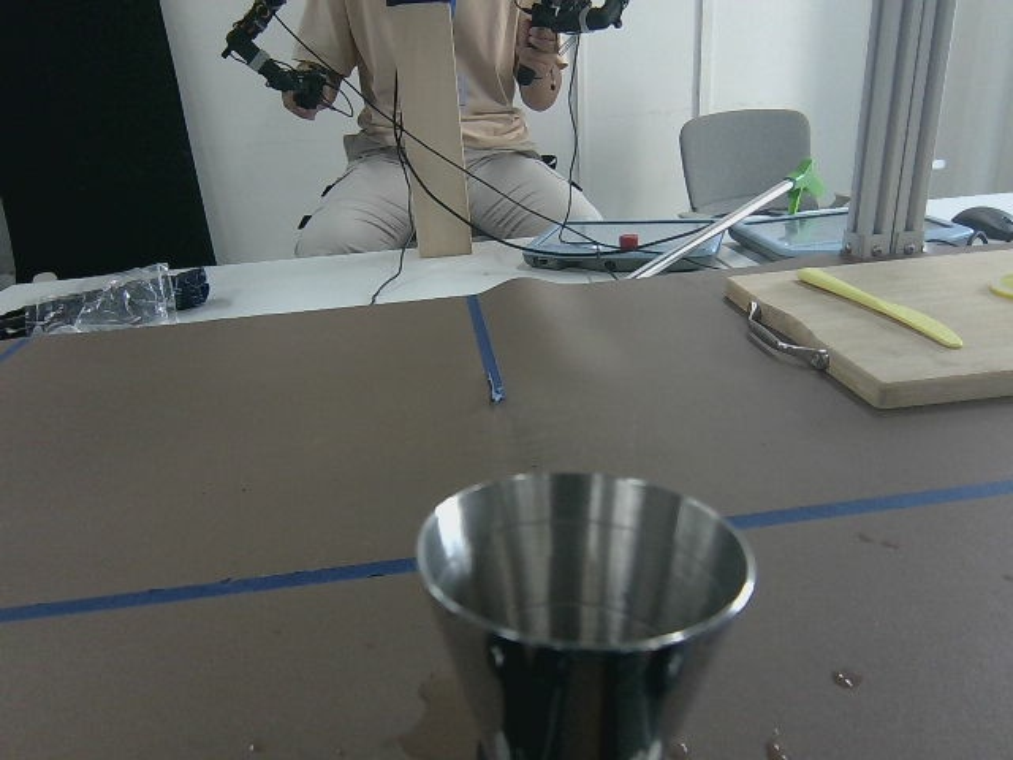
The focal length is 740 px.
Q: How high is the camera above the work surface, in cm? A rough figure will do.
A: 20 centimetres.
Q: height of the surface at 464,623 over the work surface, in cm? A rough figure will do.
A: 7 centimetres.
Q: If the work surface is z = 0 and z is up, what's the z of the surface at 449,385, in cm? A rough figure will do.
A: 0 centimetres.
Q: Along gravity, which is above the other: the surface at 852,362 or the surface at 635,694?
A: The surface at 635,694.
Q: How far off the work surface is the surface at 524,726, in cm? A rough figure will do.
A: 5 centimetres.
